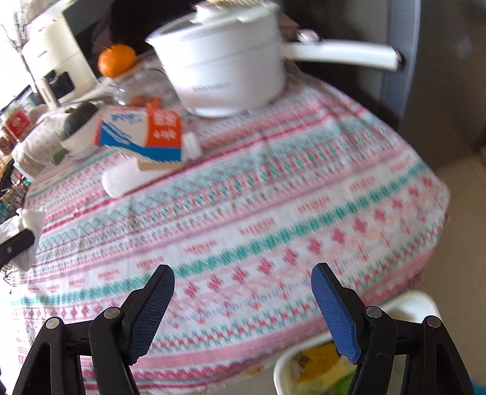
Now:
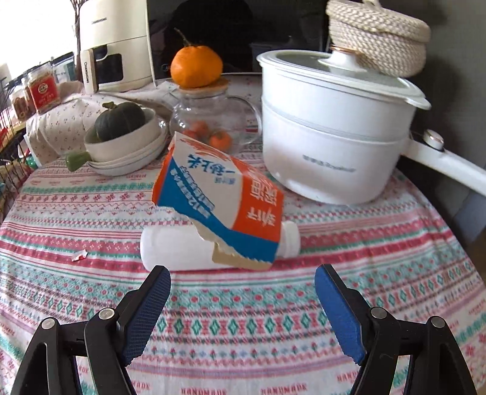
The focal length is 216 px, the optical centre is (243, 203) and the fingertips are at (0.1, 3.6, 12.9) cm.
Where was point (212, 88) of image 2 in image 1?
[132, 70]
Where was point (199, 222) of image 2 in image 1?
[123, 148]
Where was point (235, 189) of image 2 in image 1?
[143, 124]
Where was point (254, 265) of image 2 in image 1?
[168, 166]
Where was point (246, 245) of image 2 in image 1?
[156, 153]
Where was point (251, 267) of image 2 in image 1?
[172, 170]
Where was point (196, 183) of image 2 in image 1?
[118, 128]
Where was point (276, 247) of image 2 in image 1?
[180, 151]
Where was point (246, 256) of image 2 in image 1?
[158, 160]
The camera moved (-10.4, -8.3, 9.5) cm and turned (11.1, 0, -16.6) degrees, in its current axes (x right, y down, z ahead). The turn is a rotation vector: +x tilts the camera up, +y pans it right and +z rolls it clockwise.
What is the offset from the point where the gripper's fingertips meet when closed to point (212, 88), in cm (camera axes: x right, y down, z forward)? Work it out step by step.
Match in image 1: (132, 70)
Lens distortion: too large to triangulate
Depth by eye ≈ 29.2 cm
Right of the camera ≈ -4.7 cm
Down from the camera ≈ -17.3 cm
Offset = (right, down, depth) − fingertips = (-4.7, -17.3, 29.2) − (0.1, 3.6, 12.9) = (-4.8, -20.9, 16.3) cm
Between the fingers? no
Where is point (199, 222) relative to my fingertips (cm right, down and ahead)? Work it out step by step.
Match in image 1: (123, 148)
Lens distortion: too large to triangulate
Depth by eye ≈ 16.8 cm
Right of the camera = (x − centre x) × depth ÷ focal length = (199 − 243) × 16.8 ÷ 216 = -3.4 cm
Down from the camera = (y − centre y) × depth ÷ focal length = (222 − 203) × 16.8 ÷ 216 = 1.5 cm
Offset = (right, down, depth) − fingertips = (-3.4, 1.5, 16.8) − (0.1, 3.6, 12.9) = (-3.5, -2.1, 3.9) cm
Between the fingers? no
